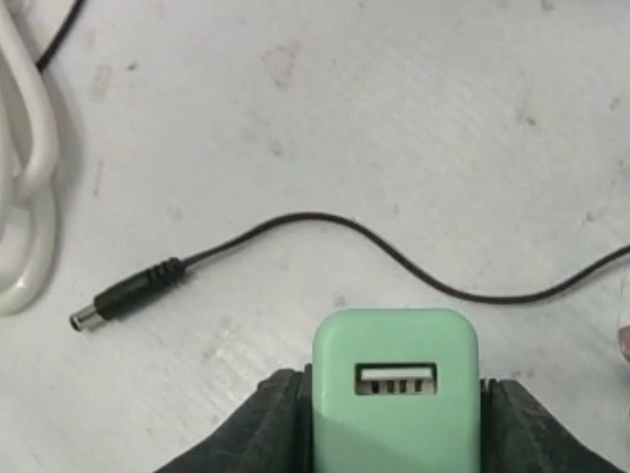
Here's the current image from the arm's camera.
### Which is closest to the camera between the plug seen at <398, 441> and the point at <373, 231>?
plug seen at <398, 441>

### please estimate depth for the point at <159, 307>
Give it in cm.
23.4

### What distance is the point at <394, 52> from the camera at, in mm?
225

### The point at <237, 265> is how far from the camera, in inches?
9.0

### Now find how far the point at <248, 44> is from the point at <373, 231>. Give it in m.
0.070

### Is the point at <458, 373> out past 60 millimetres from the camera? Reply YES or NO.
YES

